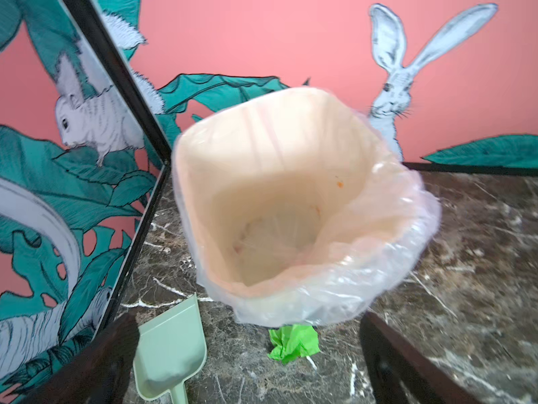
The lined cream bin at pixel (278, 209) sideways from the fingers: how far? Give it in cm. Reply in plain English.
Answer: 7.7 centimetres to the right, roughly.
Let me know the depth of the lined cream bin. Give it in cm. Reply in plain English.
Answer: Maybe 49.5 centimetres.
